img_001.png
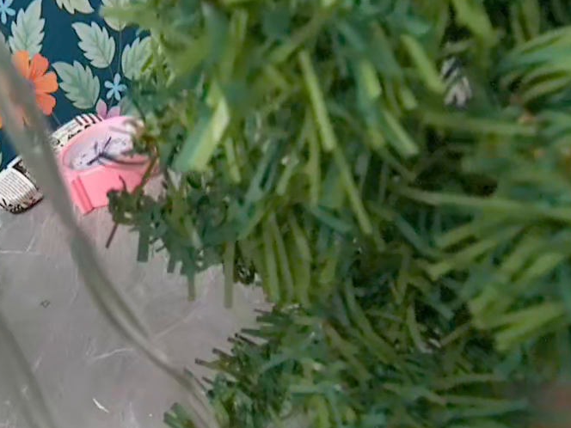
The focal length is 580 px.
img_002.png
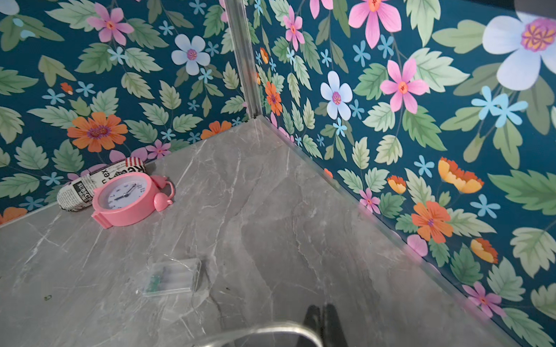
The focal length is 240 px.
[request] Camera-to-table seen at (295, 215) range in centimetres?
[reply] 50.7 cm
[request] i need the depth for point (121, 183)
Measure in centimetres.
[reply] 57.9 cm
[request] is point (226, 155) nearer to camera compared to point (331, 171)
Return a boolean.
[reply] false
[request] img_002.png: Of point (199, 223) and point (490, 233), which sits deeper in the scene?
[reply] point (199, 223)
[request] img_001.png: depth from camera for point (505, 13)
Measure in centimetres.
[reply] 10.6 cm
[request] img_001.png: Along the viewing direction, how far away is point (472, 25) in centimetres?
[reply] 10.2 cm
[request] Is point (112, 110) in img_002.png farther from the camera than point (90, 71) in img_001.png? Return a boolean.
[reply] false
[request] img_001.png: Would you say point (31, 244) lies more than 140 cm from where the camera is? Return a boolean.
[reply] false
